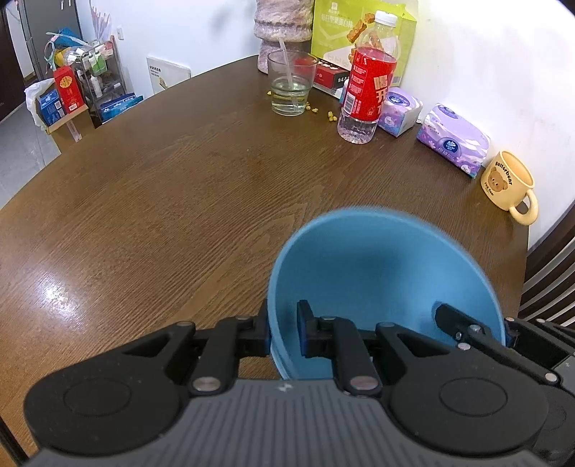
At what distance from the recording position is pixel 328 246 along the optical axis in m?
0.17

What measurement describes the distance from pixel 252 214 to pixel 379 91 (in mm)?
258

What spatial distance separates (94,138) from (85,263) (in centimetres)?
29.7

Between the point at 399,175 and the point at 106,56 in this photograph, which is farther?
the point at 106,56

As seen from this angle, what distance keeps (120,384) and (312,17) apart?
667mm

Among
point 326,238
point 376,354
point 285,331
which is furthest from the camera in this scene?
point 326,238

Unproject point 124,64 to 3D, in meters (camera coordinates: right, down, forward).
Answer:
(-1.080, -1.170, 1.254)

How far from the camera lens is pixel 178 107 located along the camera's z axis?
46.3cm

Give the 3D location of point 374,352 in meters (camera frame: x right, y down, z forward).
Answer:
(0.033, 0.042, 0.092)

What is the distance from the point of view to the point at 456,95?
404mm

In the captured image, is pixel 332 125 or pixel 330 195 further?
pixel 332 125

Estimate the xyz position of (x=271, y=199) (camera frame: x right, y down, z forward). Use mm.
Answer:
(-20, -53, 347)

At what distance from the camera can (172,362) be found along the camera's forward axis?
6.9 centimetres

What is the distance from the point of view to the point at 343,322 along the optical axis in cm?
10.1

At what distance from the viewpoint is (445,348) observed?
72 millimetres

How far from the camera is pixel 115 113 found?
1.26m

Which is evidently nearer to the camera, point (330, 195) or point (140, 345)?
point (140, 345)

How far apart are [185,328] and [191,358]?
11 mm

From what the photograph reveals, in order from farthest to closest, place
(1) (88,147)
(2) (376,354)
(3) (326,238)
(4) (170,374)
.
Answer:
1. (1) (88,147)
2. (3) (326,238)
3. (2) (376,354)
4. (4) (170,374)

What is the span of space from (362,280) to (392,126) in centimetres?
36.9

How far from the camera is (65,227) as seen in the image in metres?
0.30

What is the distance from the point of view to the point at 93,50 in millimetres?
1063

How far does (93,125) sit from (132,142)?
5.137ft
